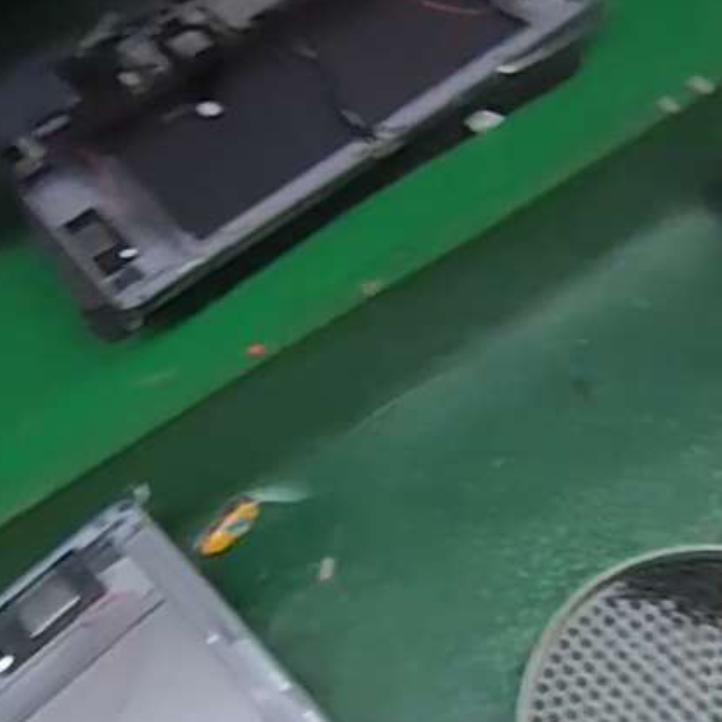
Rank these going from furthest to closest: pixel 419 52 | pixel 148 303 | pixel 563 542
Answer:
pixel 419 52 > pixel 148 303 > pixel 563 542

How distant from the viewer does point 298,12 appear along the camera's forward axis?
1.530 ft

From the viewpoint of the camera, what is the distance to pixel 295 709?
27.5 cm

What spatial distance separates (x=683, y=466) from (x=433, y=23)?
229 millimetres

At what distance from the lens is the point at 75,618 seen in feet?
0.99

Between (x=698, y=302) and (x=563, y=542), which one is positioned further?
(x=698, y=302)

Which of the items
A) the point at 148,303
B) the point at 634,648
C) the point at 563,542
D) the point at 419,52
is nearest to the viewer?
the point at 634,648

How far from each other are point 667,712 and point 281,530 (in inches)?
5.29

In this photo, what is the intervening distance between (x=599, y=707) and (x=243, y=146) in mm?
263

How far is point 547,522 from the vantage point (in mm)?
331

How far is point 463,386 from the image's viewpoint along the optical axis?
362 millimetres

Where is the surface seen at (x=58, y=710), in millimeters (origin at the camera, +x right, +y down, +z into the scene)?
(-91, 105, 288)

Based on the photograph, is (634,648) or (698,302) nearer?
(634,648)

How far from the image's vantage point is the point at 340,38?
1.481ft

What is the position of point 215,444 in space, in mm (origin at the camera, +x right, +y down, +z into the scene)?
(-53, 30, 356)

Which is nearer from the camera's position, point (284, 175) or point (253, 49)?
point (284, 175)

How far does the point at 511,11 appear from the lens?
445mm

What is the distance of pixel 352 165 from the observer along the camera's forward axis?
40.5 cm

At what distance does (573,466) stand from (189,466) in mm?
135

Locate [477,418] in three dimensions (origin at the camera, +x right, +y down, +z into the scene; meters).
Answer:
(0.041, 0.021, 0.354)

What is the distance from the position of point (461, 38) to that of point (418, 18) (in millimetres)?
25

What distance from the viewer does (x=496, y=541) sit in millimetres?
329
